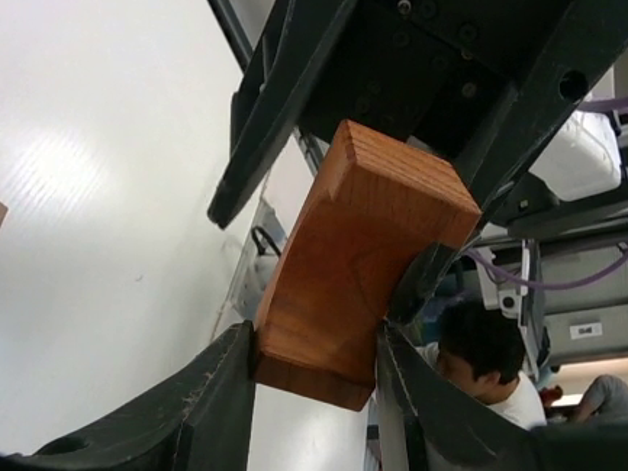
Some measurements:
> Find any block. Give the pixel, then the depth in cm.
(356, 265), 13.8 centimeters
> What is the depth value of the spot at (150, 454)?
6.5 centimeters.
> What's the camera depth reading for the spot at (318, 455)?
85.3 centimeters.
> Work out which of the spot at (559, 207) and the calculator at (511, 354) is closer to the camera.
Can't see any calculator.
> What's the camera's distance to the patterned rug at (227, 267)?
Not in view.
